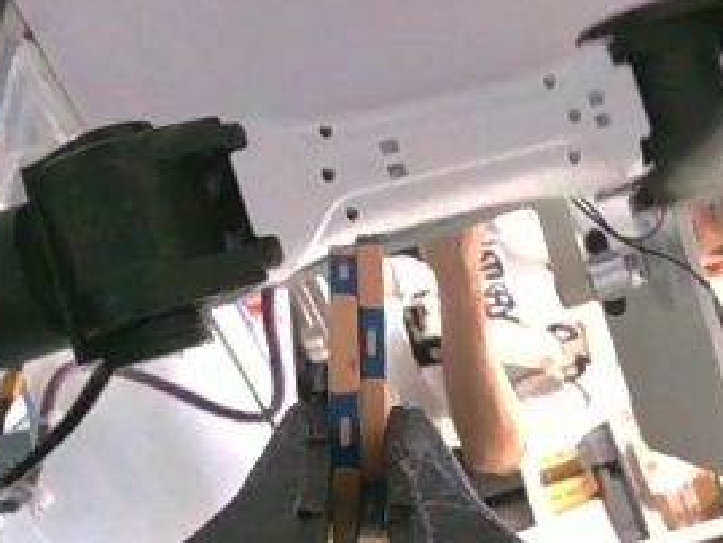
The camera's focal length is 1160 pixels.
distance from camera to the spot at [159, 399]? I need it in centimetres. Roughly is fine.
77 cm

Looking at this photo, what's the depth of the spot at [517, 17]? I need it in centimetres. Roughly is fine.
76 cm

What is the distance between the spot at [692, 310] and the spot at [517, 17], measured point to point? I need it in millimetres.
408 mm

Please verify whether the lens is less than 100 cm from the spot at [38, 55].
yes

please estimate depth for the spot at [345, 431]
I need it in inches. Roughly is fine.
5 in

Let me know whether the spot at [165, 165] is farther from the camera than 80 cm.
no

